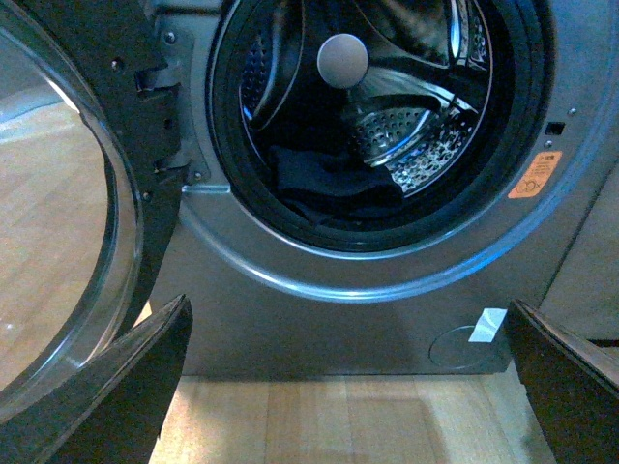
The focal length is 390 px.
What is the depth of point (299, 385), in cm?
65.0
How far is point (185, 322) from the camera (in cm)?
9.5
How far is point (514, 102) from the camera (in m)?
0.435
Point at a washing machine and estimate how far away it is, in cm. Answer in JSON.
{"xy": [364, 232], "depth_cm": 54.2}
